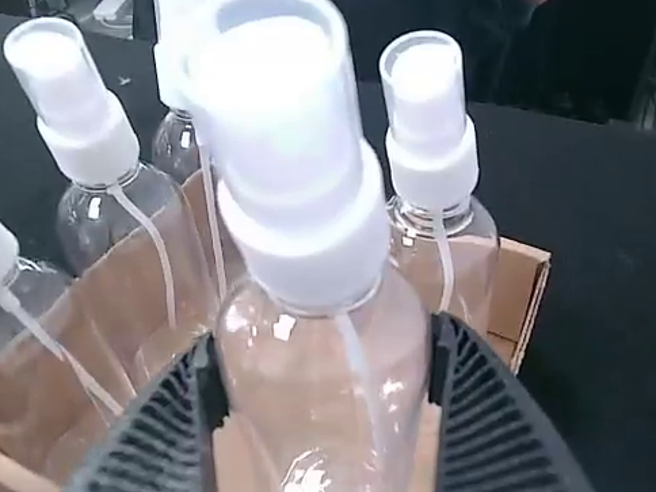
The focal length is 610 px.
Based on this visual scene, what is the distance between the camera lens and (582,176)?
1.174 feet

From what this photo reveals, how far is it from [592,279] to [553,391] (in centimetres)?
7.3

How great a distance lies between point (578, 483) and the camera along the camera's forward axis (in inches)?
3.44

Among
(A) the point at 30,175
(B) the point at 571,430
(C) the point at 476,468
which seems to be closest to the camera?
(C) the point at 476,468

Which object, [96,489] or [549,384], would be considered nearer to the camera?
[96,489]

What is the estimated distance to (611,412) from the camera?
247 millimetres

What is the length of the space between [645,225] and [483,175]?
0.313 ft

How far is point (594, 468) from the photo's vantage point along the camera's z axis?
23.1 centimetres

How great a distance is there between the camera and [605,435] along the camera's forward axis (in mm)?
240

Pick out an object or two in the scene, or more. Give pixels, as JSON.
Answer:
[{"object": "bottle", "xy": [305, 293]}]

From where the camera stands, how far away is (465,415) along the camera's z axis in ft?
0.335

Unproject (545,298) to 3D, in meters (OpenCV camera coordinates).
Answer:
(0.107, 0.026, 0.293)

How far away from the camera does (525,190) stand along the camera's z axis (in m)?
0.353

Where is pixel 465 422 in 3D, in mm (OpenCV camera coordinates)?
(23, 30, 101)

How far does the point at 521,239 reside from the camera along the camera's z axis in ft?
1.064

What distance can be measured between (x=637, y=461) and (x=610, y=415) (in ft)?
0.069

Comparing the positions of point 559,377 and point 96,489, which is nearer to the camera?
point 96,489

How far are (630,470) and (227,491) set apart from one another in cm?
15.7
